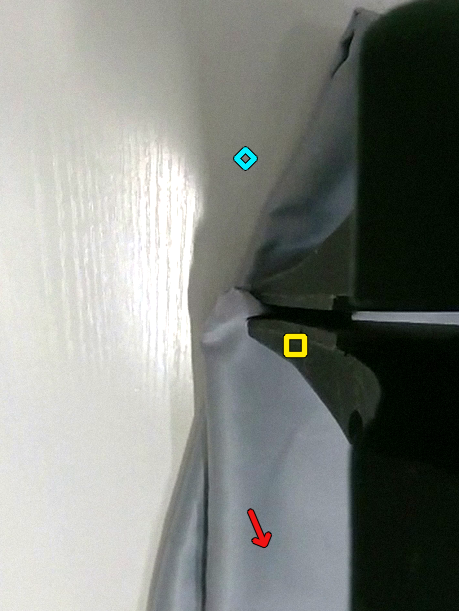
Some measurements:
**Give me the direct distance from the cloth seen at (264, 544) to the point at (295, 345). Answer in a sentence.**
The actual distance between the cloth seen at (264, 544) and the point at (295, 345) is close to 5.5 in.

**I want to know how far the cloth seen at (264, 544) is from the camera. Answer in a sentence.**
The camera depth at the cloth seen at (264, 544) is 8.3 in.

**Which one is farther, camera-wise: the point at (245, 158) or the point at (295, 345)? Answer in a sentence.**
Of the point at (245, 158) and the point at (295, 345), the one sitting further away is the point at (245, 158).

